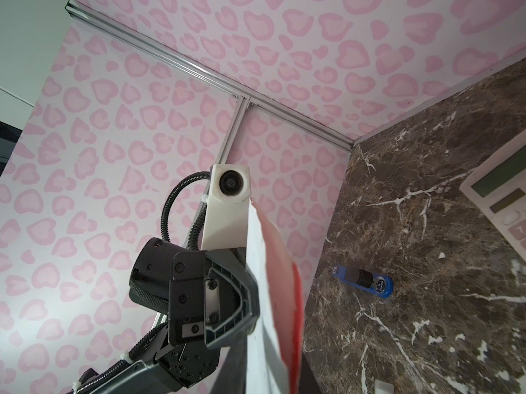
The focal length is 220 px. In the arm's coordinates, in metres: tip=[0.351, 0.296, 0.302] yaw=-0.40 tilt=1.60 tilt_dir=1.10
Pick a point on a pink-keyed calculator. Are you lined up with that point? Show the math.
Pink-keyed calculator: pixel (524, 186)
Going straight down, the gripper lands: right of the picture
Offset right in the picture ~ 0.116 m, after correcting for the viewing angle (in raw pixels, the point is left of the landing spot)
Offset up in the picture ~ 0.161 m
Picture right, in the arm's axes = (cos(yaw), sin(yaw)) = (cos(-0.40), sin(-0.40)) = (0.921, -0.389)
Picture up, in the arm's axes = (-sin(yaw), cos(yaw)) = (0.389, 0.921)
Move = offset right * picture right + offset up * picture up = 0.116 * (0.921, -0.389) + 0.161 * (0.389, 0.921) = (0.169, 0.103) m
Target = tip + move = (0.351, 0.296) + (0.169, 0.103) = (0.520, 0.399) m
Distance to move = sqrt(0.169**2 + 0.103**2) = 0.198 m
Lined up (within 0.02 m)? 0.198 >= 0.02, so no
